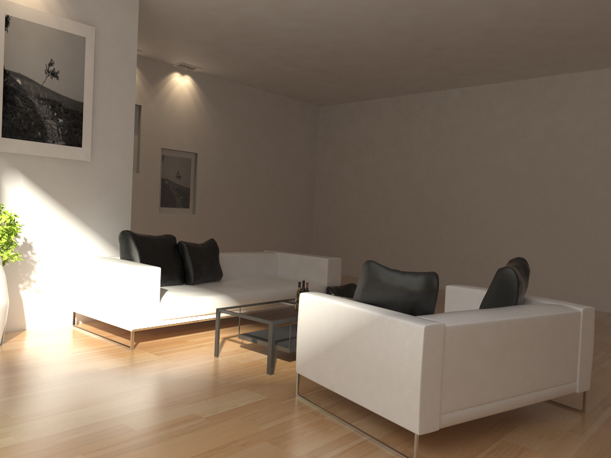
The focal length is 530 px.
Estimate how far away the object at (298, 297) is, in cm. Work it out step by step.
Opposite edges: (300, 281), (295, 310)
True span ≈ 26.5 cm
Apparent span = sqrt((300 - 295)^2 + (310 - 281)^2) = 29 px
Depth = focal length * true span / apparent span = 530 * 26.5 / 29 = 484.3 cm
